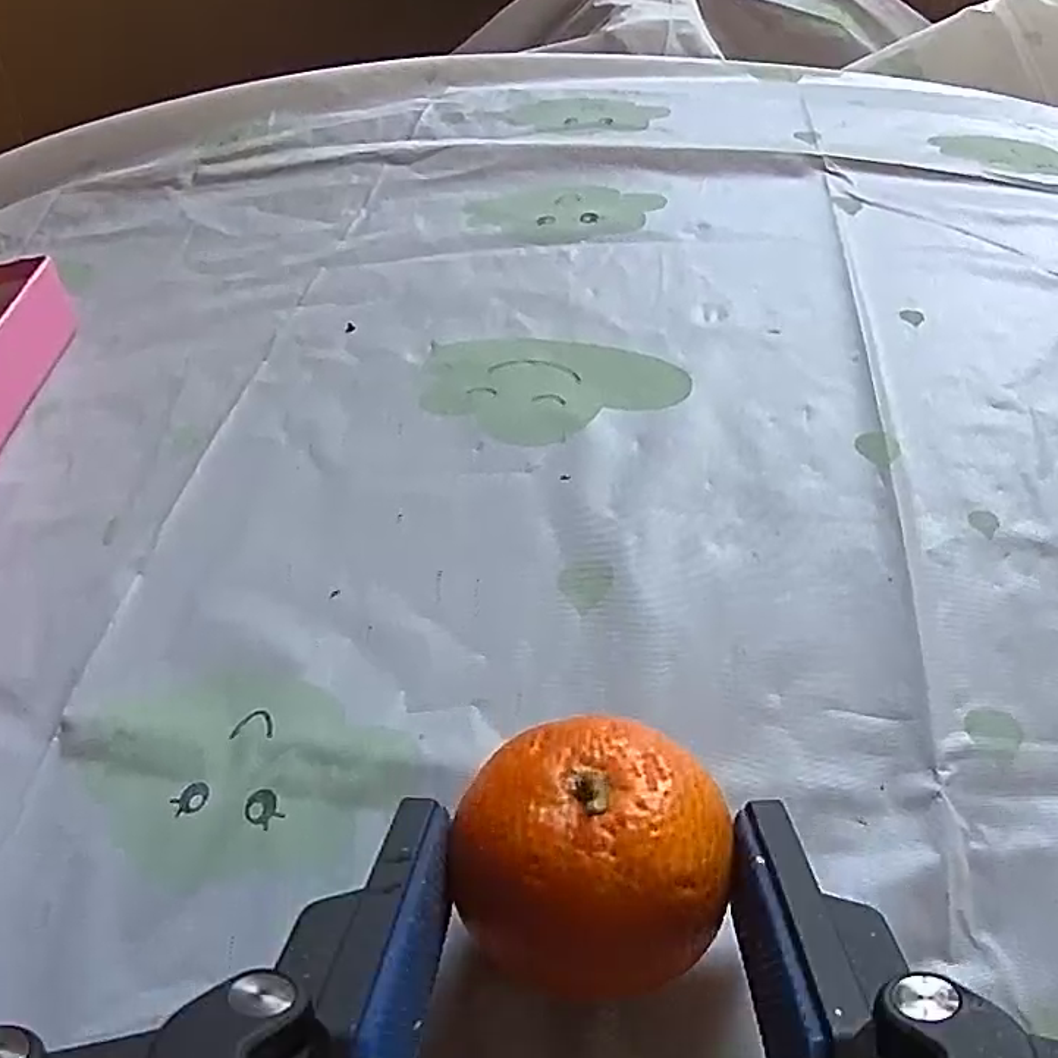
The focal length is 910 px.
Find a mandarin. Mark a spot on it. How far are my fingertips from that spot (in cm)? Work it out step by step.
Where the fingertips would meet: at (594, 836), depth ≈ 12.9 cm
Mandarin: at (592, 856), depth ≈ 10.5 cm
Ahead = object depth − fingertip depth = 10.5 − 12.9 = -2.4 cm
Right of the fingertips ≈ 0.0 cm
Down from the fingertips ≈ -0.4 cm
Distance = √(ahead² + right² + down²) = √((-2.4)² + 0.0² + (-0.4)²) = 2.4 cm
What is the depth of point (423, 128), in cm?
34.9
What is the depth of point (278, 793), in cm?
14.9
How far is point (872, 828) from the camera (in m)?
0.138
